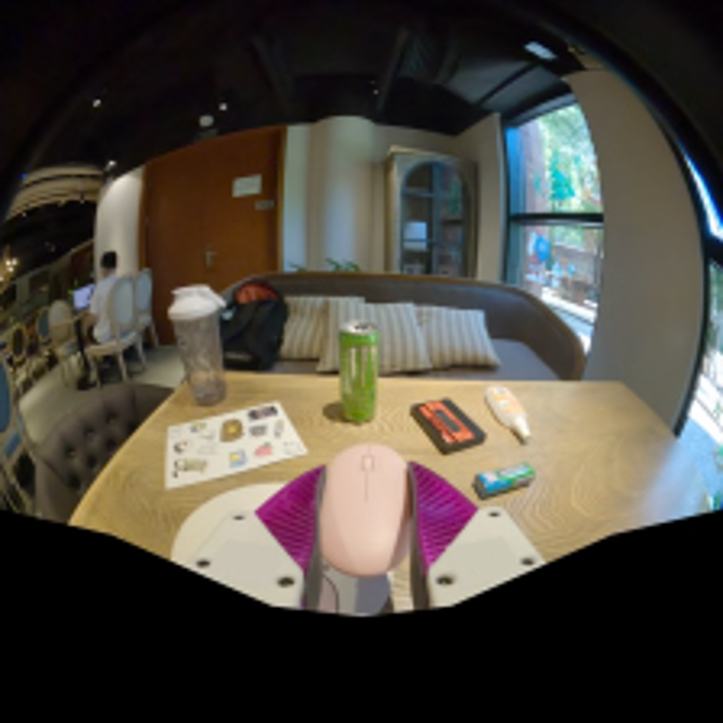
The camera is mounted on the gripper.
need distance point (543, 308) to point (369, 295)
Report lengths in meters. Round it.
0.94 meters

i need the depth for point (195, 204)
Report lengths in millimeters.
2385 millimeters

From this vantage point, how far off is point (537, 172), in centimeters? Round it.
147 centimeters

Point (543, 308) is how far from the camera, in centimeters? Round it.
122 centimeters

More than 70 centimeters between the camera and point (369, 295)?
yes

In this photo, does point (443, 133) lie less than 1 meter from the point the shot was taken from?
no

